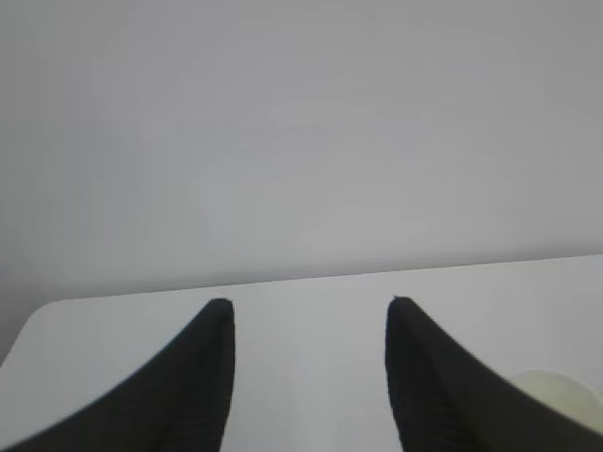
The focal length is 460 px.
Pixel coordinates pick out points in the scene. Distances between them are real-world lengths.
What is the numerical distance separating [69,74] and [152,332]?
0.284 m

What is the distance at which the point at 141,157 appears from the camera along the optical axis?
47.3 cm

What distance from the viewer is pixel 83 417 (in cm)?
6.9

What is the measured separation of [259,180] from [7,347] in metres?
0.430

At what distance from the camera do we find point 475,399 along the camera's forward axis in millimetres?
72

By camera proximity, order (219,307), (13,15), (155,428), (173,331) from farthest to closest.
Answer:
(173,331), (13,15), (219,307), (155,428)

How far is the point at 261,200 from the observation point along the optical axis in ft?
1.673

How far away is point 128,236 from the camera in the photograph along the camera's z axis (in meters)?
0.539

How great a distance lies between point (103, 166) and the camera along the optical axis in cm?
47.7

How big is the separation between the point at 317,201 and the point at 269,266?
0.117 m

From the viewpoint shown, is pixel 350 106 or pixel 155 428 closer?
pixel 155 428

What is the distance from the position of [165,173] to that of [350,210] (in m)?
0.204

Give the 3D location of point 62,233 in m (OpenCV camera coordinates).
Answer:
(-0.271, 0.025, 0.531)

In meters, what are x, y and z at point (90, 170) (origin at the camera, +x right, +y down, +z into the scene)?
(-0.217, -0.041, 0.480)

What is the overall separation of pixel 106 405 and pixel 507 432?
0.192ft

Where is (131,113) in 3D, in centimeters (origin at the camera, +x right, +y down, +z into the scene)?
(-16.2, -9.2, 44.2)

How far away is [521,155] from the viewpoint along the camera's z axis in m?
0.486

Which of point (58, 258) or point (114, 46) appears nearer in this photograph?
point (114, 46)

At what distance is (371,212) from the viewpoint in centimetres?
52.6

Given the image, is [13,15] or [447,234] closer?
[13,15]

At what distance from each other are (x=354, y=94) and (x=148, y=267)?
1.074ft

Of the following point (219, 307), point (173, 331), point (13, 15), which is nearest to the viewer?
point (219, 307)

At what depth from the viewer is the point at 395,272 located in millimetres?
561
